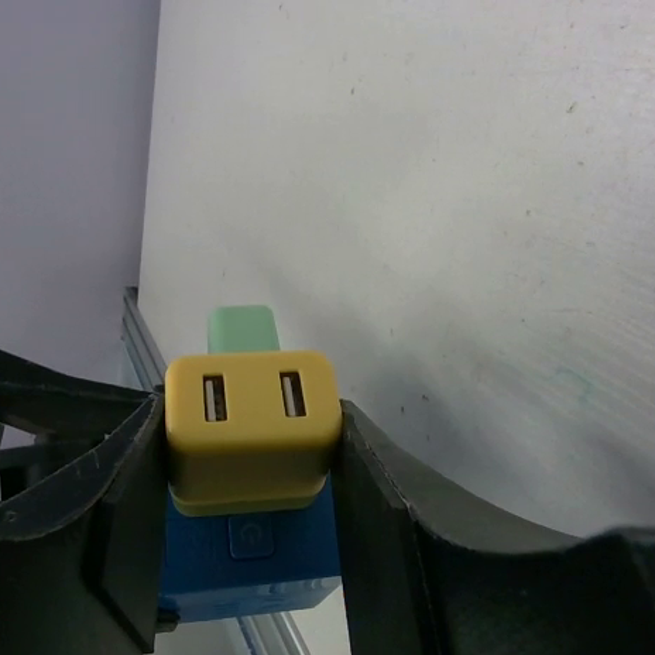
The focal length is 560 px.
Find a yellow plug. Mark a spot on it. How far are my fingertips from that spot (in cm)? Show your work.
Where the fingertips would meet: pixel (253, 414), depth ≈ 14.9 cm
Yellow plug: pixel (251, 417), depth ≈ 12.4 cm
Forward = object depth - fingertip depth = 12.4 - 14.9 = -2.5 cm
Right of the fingertips ≈ 0.0 cm
Down from the fingertips ≈ -0.2 cm
Straight-line distance = sqrt(forward^2 + right^2 + down^2) = sqrt((-2.5)^2 + 0.0^2 + (-0.2)^2) = 2.5 cm
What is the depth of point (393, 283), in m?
0.236
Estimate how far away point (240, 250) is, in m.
0.384
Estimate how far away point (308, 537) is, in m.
0.153
